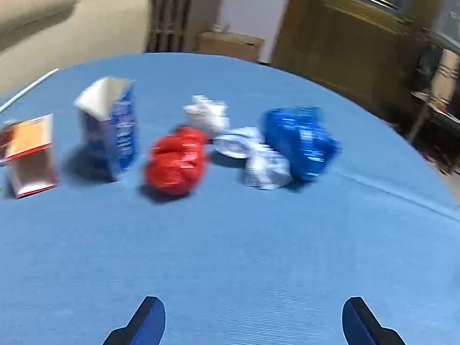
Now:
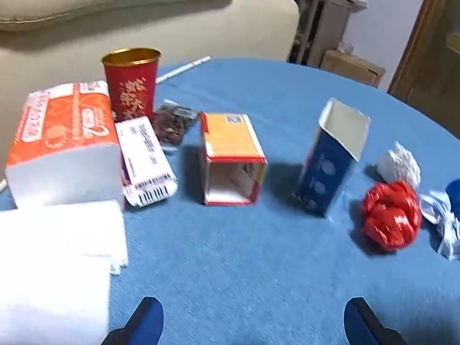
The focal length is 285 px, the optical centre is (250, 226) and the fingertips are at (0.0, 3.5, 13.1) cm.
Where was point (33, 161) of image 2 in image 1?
out of view
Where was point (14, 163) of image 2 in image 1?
out of view
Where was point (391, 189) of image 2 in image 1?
[171, 137]
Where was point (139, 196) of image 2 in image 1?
out of view
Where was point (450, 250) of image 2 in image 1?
[263, 180]
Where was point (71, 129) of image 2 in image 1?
out of view
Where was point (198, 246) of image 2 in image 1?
[14, 231]
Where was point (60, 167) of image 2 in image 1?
out of view
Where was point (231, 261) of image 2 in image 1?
[37, 237]
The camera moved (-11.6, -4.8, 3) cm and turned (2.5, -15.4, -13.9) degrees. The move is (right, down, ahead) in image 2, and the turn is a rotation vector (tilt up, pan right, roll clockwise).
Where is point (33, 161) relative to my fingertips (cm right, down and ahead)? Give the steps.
In image 1: out of view, so can't triangulate
Estimated depth ≈ 14.5 cm
Right of the camera ≈ -14.4 cm
Down from the camera ≈ -4.4 cm
Offset = (right, down, depth) − fingertips = (-14.4, -4.4, 14.5) − (0.0, 3.5, 13.1) = (-14.4, -7.9, 1.4) cm
If I closed now, would that point be between the fingertips? no
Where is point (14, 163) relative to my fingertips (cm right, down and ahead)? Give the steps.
In image 1: out of view, so can't triangulate
Estimated depth ≈ 13.8 cm
Right of the camera ≈ -15.7 cm
Down from the camera ≈ -4.2 cm
Offset = (right, down, depth) − fingertips = (-15.7, -4.2, 13.8) − (0.0, 3.5, 13.1) = (-15.7, -7.7, 0.7) cm
If I closed now, would that point be between the fingertips? no
